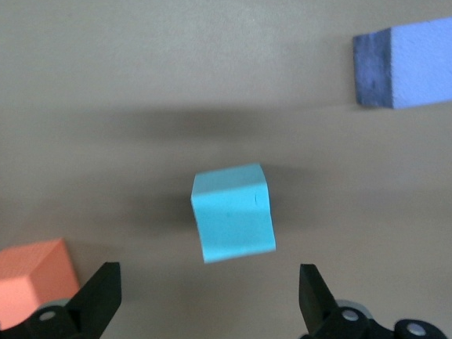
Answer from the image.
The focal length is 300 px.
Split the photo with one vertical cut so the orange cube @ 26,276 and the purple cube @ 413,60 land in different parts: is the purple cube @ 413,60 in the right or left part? right
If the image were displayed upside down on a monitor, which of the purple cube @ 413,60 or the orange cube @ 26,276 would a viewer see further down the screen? the purple cube
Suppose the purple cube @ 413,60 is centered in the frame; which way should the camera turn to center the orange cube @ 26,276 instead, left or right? left
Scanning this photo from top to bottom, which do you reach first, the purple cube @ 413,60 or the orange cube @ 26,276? the purple cube
